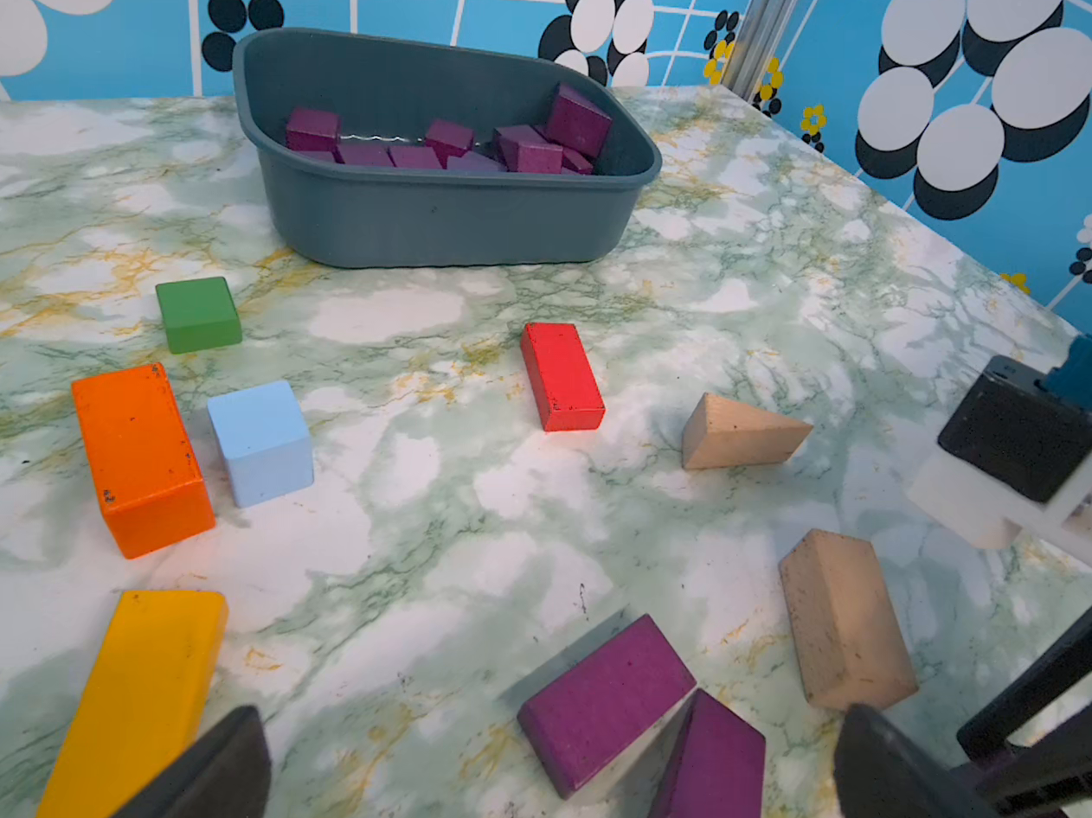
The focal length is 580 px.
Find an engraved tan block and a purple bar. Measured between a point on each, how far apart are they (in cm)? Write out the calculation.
Engraved tan block: at (850, 642), depth ~ 22.0 cm
Purple bar: at (590, 713), depth ~ 19.7 cm
Offset across the image ~ 10.1 cm
Depth offset = 22.0 - 19.7 = 2.3 cm
Total distance = sqrt(offset across the image**2 + depth offset**2) = sqrt(10.1**2 + 2.3**2) = 10.4 cm
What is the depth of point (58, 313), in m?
0.266
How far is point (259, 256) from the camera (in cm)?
32.3
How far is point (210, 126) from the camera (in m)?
0.393
